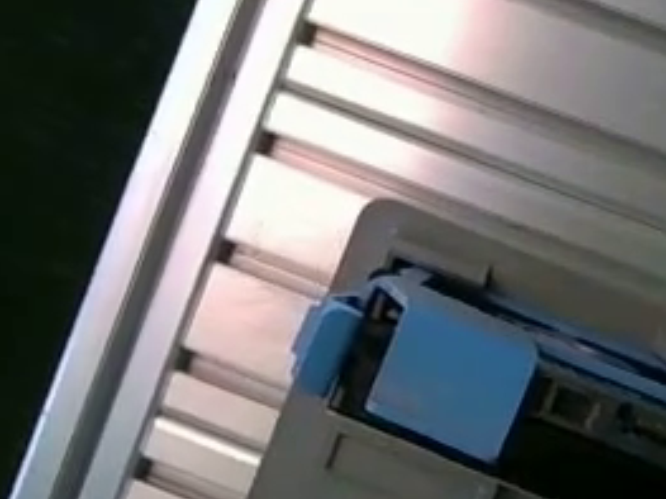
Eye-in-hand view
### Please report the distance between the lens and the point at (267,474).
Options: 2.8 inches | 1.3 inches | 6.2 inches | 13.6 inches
13.6 inches

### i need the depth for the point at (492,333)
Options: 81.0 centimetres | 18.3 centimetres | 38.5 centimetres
18.3 centimetres

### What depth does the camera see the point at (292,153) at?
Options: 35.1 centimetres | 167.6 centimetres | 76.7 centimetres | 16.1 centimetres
35.1 centimetres

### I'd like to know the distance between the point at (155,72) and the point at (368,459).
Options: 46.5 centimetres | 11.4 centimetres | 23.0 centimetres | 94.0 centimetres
94.0 centimetres

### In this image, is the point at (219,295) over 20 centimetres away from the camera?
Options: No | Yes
Yes

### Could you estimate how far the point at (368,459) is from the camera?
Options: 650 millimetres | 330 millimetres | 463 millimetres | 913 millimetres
330 millimetres

